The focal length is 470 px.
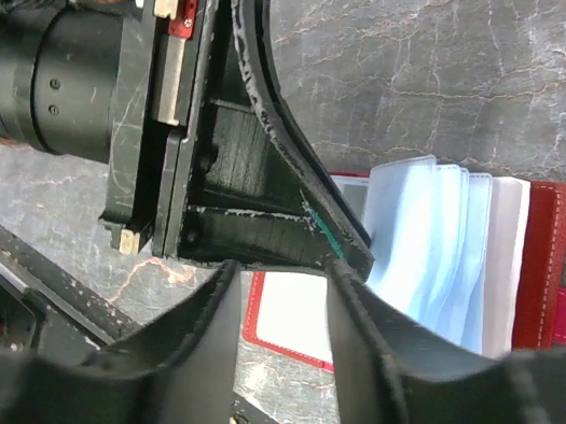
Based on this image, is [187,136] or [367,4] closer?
[187,136]

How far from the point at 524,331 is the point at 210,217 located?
0.130 metres

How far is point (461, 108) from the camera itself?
22.3 centimetres

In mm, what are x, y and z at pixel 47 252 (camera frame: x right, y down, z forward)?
(-228, 39, 451)

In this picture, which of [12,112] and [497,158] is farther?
[497,158]

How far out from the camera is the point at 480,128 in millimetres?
216

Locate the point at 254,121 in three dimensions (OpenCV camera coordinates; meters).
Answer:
(-0.010, -0.032, 0.166)

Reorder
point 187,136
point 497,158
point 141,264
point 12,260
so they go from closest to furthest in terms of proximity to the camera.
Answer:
point 187,136 < point 497,158 < point 141,264 < point 12,260

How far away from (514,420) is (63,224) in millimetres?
469

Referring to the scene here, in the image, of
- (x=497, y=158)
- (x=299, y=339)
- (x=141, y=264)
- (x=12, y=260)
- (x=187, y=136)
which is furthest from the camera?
(x=12, y=260)

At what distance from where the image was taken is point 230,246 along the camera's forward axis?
18.6cm

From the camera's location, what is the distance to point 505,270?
18.2 centimetres

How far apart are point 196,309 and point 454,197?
11.9 centimetres

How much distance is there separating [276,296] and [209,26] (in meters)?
0.158

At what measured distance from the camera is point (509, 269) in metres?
0.181

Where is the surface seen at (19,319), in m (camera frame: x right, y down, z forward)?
(-0.251, 0.103, 0.443)

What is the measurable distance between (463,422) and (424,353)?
41 millimetres

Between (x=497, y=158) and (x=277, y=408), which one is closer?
(x=497, y=158)

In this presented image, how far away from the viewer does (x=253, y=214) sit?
0.589ft

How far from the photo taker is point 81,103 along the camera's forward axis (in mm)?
160

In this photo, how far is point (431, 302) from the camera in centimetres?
18.5

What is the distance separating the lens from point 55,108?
0.163 meters

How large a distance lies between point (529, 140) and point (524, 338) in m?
0.085
